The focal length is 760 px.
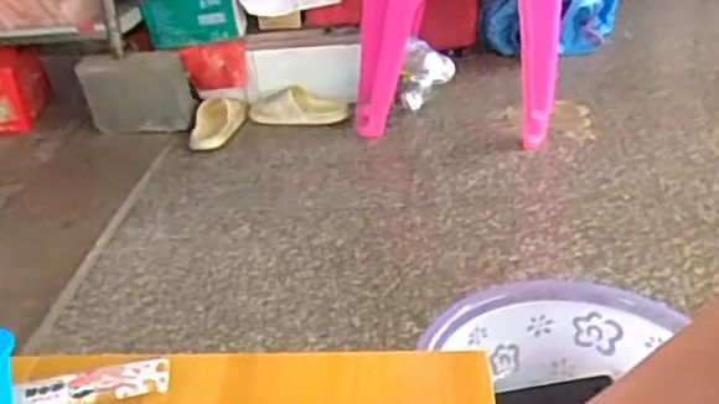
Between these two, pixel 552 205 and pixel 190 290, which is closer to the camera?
pixel 190 290

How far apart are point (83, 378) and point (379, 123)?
1460 mm

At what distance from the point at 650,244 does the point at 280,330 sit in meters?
0.692

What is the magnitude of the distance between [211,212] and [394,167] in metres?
0.424

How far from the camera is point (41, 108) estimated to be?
2.152 m

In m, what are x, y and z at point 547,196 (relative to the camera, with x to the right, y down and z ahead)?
(0.388, -0.012, 1.566)

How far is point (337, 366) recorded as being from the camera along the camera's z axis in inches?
19.15

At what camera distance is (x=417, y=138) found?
6.105 ft

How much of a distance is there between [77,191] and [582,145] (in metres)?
1.200

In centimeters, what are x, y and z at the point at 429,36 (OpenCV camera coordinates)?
(18.4, -43.6, 199.4)

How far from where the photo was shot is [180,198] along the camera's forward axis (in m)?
1.702

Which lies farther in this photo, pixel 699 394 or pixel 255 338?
pixel 255 338

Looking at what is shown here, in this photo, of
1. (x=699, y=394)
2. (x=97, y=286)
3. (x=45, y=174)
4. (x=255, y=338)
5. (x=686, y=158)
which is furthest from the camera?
(x=45, y=174)

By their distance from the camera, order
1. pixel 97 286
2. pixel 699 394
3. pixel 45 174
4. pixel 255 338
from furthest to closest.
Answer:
pixel 45 174, pixel 97 286, pixel 255 338, pixel 699 394

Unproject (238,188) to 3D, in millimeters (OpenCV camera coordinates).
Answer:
(-270, -29, 1692)

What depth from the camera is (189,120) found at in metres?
1.993

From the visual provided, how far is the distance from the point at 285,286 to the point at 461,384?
0.924m

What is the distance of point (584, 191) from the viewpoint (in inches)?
61.58

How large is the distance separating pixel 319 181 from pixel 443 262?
1.344 feet

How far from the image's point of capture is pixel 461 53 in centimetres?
218.4

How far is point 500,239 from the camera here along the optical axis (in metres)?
1.443

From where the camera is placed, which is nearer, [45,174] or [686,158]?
[686,158]

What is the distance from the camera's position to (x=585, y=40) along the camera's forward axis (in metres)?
2.183
